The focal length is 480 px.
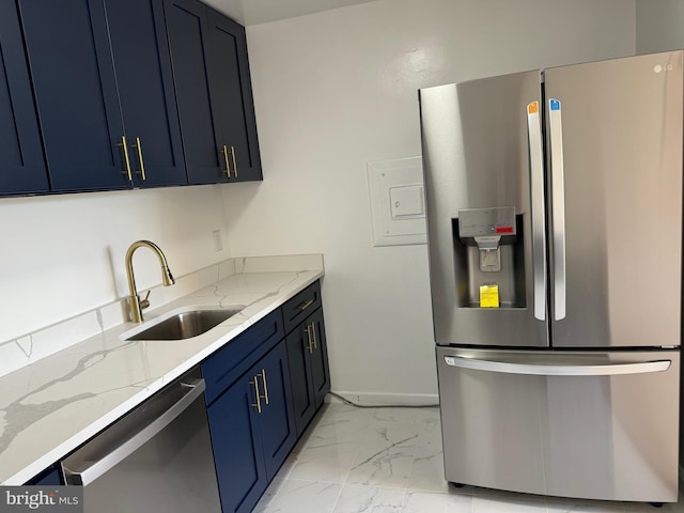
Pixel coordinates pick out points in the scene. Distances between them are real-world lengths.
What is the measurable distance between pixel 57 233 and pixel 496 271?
169cm

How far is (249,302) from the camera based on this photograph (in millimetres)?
2178

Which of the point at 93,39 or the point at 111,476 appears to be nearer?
the point at 111,476

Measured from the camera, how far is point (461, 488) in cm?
210

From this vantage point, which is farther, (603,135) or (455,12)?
(455,12)

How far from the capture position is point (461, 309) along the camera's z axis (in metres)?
1.88

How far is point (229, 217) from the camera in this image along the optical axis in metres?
2.94

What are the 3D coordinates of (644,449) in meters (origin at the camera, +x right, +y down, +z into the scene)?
(1.13, 0.72, 1.79)

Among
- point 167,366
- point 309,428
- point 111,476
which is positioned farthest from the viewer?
point 309,428

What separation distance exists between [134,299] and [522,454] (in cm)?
172

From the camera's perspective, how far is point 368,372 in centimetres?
289

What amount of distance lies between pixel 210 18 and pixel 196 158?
2.41 feet

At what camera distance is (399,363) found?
2818 millimetres

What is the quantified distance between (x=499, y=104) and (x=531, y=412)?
1.17 m

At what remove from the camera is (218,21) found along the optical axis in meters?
2.40

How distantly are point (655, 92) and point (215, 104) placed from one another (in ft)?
5.95

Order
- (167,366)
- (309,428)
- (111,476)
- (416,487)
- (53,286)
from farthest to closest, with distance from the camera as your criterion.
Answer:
(309,428)
(416,487)
(53,286)
(167,366)
(111,476)

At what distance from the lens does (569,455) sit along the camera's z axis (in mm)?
1861

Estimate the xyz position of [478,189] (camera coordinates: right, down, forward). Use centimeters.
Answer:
(50, -25, 177)

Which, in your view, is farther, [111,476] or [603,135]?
[603,135]

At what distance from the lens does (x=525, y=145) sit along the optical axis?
1.69 meters

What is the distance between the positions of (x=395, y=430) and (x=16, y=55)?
2.31 metres

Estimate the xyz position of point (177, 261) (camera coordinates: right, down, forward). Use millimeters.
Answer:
(-850, 25, 2488)
